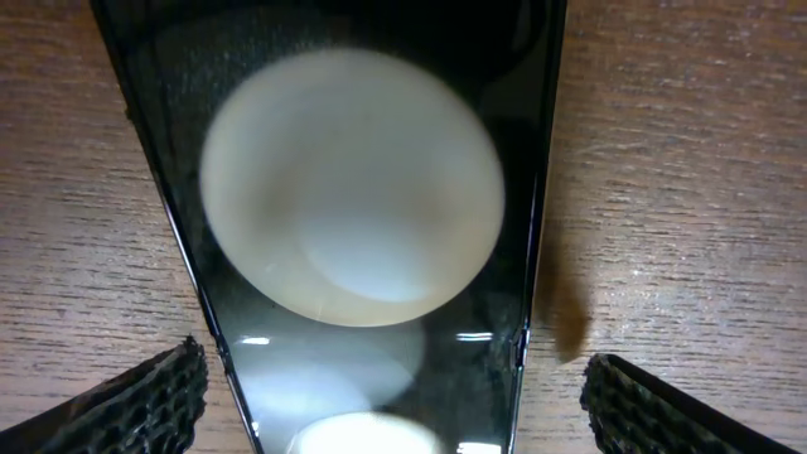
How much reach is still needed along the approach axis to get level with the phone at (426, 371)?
6 mm
